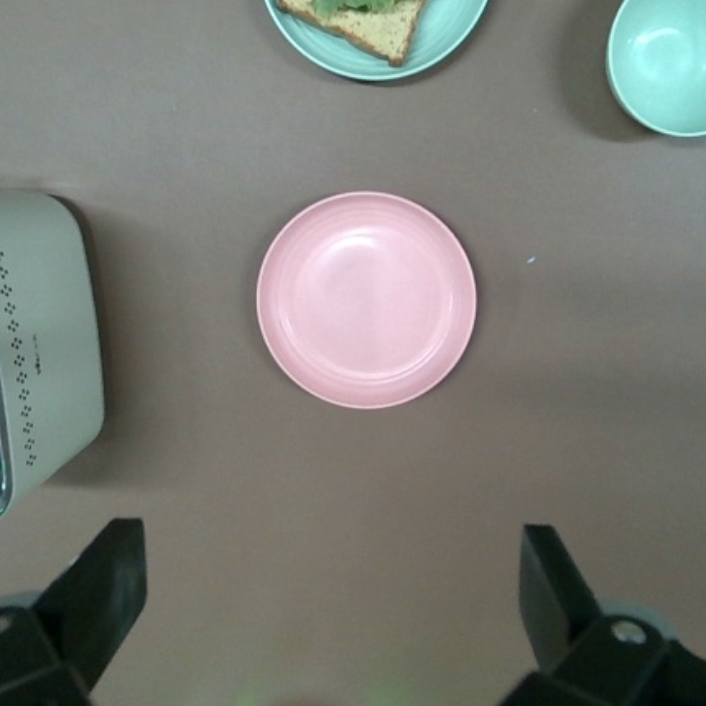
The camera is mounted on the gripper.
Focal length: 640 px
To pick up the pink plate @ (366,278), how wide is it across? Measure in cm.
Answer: 20.0 cm
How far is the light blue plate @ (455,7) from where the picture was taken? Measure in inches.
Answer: 21.3 in
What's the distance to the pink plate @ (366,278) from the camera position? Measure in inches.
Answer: 23.5 in
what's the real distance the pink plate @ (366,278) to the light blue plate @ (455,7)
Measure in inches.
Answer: 9.7 in
